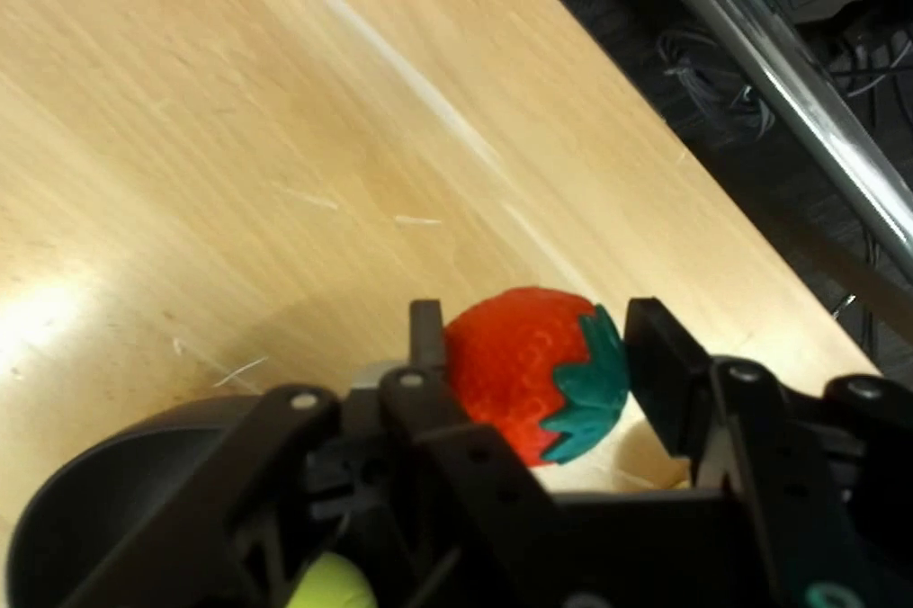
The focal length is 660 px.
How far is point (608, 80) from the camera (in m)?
0.25
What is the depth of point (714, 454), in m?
0.11
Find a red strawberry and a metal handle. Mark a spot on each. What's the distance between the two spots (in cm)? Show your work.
Red strawberry: at (503, 373), depth ~ 14.5 cm
Metal handle: at (862, 172), depth ~ 30.7 cm
Offset across the image ~ 20.0 cm
Depth offset = 30.7 - 14.5 = 16.2 cm
Total distance = sqrt(offset across the image**2 + depth offset**2) = sqrt(20.0**2 + 16.2**2) = 25.7 cm
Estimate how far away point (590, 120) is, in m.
0.26
